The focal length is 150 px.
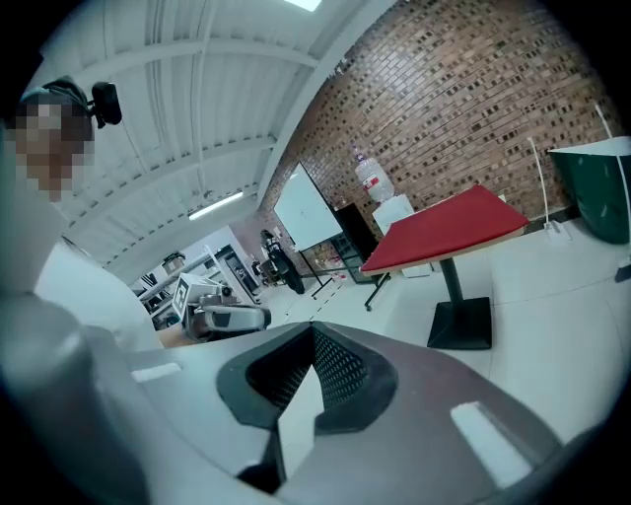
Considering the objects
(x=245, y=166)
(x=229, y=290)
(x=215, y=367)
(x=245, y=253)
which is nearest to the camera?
(x=215, y=367)

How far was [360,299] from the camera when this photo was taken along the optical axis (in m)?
1.770

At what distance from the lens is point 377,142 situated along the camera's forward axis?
4.330 ft

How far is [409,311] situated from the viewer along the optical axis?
3.672 ft

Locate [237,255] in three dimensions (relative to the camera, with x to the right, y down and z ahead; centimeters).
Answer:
(-220.2, 16.3, 400.1)

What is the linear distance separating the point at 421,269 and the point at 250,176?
3.791m

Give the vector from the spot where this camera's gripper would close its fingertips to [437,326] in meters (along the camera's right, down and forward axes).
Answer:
(0.861, 0.479, 0.685)

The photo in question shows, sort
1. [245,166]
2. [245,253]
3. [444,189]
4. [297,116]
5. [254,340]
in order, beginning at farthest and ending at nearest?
[245,253] > [245,166] > [297,116] > [444,189] > [254,340]

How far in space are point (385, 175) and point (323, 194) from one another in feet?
3.670

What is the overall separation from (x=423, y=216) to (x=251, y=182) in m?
3.941

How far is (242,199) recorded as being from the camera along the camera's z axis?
12.373ft

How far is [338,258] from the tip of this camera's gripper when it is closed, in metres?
2.110

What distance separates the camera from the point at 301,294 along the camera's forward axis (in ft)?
10.298

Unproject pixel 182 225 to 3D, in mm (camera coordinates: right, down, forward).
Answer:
(-3055, -582, 2799)

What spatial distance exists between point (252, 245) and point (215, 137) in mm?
2997

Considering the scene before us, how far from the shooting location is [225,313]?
7.31 inches

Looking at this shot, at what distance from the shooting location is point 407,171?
1.278 metres

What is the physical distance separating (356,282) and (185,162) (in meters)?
3.064

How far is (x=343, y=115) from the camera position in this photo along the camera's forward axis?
4.461ft

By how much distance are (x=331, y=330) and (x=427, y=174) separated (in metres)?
1.721

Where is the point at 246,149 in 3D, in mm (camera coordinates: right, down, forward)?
(-1103, -1664, 2065)

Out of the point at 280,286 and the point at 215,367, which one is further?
the point at 280,286

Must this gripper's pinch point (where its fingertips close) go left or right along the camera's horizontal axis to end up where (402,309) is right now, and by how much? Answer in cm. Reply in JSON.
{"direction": "right", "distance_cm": 81.6}

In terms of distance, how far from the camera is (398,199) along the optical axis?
1.244m

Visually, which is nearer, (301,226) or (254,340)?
(254,340)

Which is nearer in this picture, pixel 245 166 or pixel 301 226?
pixel 301 226

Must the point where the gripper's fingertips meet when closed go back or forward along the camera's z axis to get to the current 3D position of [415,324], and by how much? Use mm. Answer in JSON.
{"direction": "forward", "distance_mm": 860}
